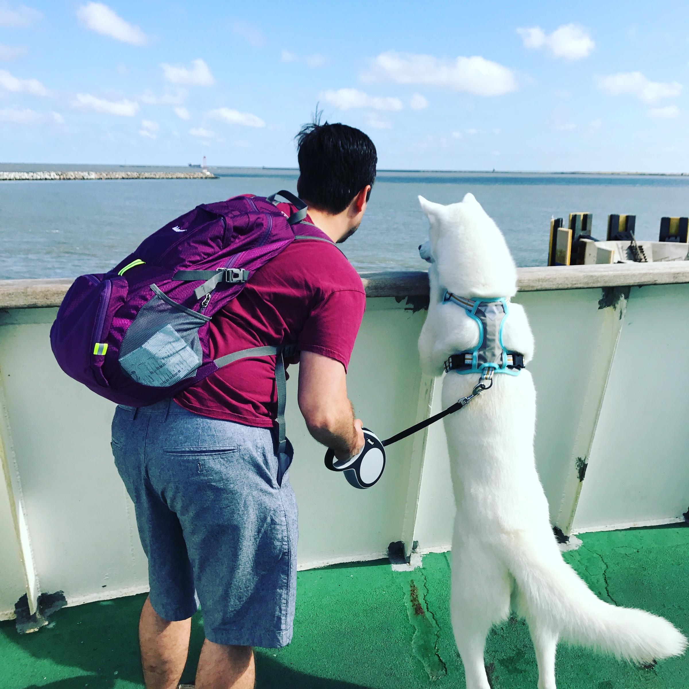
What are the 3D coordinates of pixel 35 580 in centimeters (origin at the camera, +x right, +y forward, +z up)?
(-134, 225, -102)

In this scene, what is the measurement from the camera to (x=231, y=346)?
1.34 metres

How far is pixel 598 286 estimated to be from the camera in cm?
236

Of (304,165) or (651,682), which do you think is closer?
(304,165)

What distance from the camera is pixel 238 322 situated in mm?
1347

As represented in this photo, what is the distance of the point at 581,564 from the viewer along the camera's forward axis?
2.64 meters

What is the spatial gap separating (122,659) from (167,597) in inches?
29.1

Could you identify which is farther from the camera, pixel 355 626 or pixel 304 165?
pixel 355 626

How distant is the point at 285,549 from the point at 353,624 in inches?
40.7

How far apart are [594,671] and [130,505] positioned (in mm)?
2023

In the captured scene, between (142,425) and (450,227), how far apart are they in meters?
1.36

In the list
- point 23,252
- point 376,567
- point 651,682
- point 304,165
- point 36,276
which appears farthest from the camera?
point 23,252

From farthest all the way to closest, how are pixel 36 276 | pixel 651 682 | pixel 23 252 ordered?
1. pixel 23 252
2. pixel 36 276
3. pixel 651 682

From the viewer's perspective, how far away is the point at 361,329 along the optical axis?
2234 mm

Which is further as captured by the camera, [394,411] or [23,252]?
[23,252]

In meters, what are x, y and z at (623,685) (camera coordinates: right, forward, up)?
(1.08, 2.00, -1.32)

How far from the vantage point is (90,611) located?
2.30 meters

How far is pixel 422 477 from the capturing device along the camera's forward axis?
2.52 meters

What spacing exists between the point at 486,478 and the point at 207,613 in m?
0.95

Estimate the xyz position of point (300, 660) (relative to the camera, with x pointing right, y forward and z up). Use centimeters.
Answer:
(-18, 211, -128)

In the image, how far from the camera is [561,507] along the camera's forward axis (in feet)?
9.12

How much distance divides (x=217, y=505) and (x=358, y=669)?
1197 millimetres

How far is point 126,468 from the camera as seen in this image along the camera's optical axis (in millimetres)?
1443
